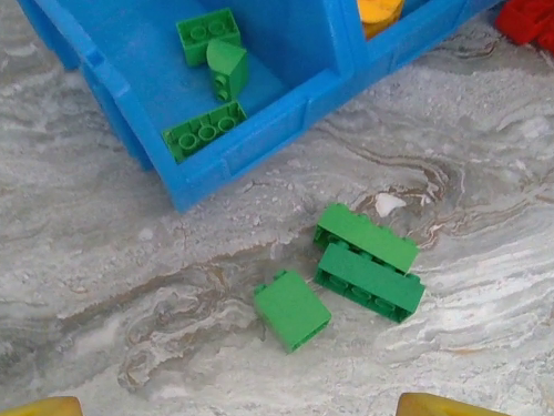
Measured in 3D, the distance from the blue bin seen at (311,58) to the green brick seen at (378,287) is 16.8 centimetres.
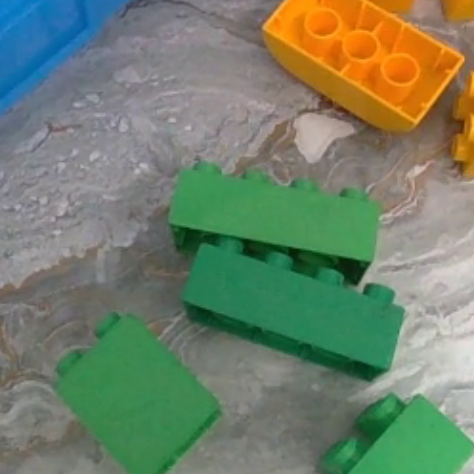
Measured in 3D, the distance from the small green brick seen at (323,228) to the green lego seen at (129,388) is 7.5 centimetres.
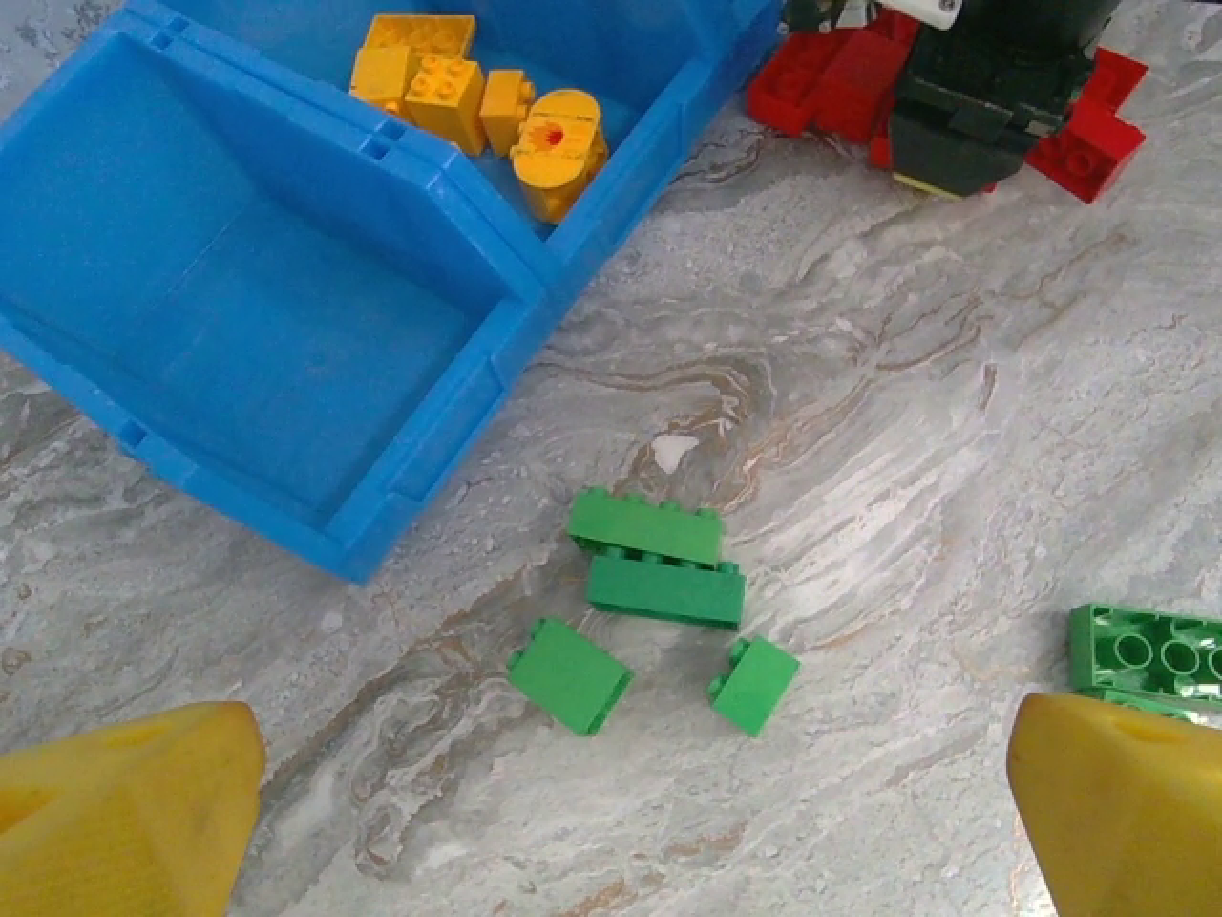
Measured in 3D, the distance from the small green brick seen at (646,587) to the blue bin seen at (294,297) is 26.2 centimetres.
